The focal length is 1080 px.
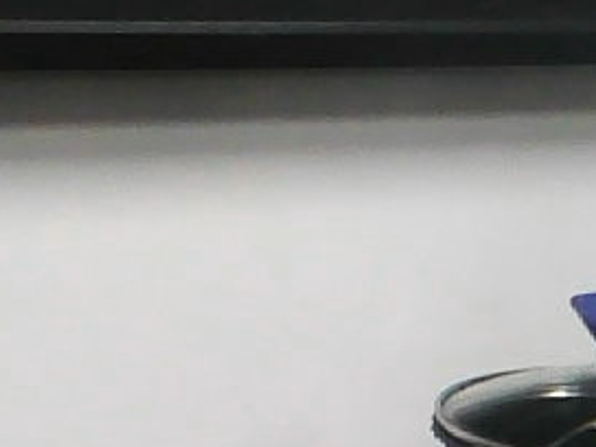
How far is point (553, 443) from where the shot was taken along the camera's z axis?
39.2cm

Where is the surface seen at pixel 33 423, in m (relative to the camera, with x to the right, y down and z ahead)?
(-0.151, 0.115, 0.607)

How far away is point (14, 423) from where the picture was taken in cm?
60.2

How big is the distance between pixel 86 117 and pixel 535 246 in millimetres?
313

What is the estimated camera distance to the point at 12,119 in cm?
59.1

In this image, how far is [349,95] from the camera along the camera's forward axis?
0.672 meters

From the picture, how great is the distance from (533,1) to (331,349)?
0.243 m

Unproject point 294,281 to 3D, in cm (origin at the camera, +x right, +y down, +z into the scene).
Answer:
(-0.2, 3.6, 66.6)

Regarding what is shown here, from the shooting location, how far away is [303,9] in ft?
1.970

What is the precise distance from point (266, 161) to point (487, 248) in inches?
6.52

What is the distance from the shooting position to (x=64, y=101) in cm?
60.2

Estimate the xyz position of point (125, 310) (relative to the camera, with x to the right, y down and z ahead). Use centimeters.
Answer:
(-10.1, 5.1, 62.4)

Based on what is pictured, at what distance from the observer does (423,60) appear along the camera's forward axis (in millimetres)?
620

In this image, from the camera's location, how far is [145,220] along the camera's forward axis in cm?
62.6

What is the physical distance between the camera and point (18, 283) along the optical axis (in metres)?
0.598

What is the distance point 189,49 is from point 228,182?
0.108 m

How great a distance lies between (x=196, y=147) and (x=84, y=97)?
7.2 cm
